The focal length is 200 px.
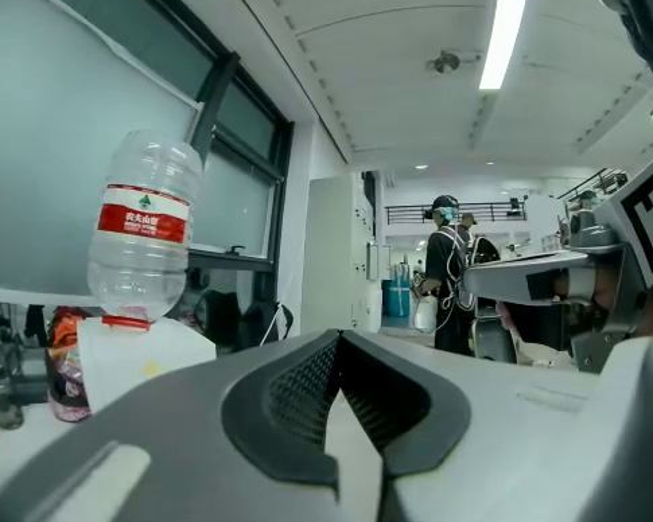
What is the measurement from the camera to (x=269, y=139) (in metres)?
1.744

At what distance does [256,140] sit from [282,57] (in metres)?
0.739

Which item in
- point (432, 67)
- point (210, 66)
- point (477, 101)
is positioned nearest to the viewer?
point (210, 66)

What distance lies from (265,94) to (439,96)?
5.749 feet

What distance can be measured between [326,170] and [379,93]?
99.6cm

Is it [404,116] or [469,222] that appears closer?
[404,116]

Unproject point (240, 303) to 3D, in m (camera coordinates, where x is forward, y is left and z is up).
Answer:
(1.648, 0.717, -0.364)

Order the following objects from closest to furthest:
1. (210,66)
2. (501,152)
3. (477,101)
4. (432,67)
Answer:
(210,66)
(432,67)
(477,101)
(501,152)

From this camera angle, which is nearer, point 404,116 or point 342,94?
point 342,94

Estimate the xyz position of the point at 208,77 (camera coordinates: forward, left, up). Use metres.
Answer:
(1.002, 0.879, 1.280)

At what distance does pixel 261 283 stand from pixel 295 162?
3.793 feet

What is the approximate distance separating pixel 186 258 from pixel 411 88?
2.320 metres

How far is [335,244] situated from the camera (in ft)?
5.165

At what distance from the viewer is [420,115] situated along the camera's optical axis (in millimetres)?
1853

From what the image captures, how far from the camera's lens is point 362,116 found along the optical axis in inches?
78.87

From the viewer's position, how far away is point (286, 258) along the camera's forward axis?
1.718 meters

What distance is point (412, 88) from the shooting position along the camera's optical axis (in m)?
1.490

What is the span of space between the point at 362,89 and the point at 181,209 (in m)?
2.122

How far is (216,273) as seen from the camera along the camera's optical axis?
1.419 m

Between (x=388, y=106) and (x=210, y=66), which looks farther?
(x=388, y=106)

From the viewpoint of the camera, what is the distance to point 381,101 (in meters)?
1.740

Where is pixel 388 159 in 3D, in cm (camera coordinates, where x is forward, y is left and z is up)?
(262.4, -89.0, 145.3)

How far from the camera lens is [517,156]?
199.0 cm
